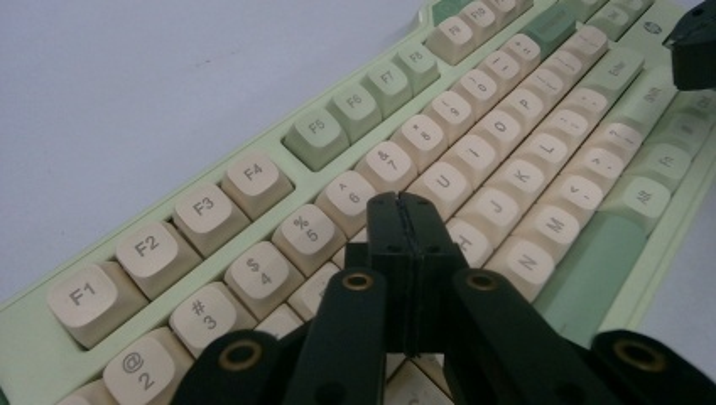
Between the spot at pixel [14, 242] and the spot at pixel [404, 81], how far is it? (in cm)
approx 16.7 cm
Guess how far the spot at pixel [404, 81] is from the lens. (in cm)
I'd say 14.7 cm.
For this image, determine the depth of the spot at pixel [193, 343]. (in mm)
Roughly 95 mm from the viewpoint.
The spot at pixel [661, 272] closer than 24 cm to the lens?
yep
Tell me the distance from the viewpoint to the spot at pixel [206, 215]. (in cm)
The depth is 11.1 cm.
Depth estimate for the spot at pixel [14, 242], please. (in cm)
14.3 cm, roughly.
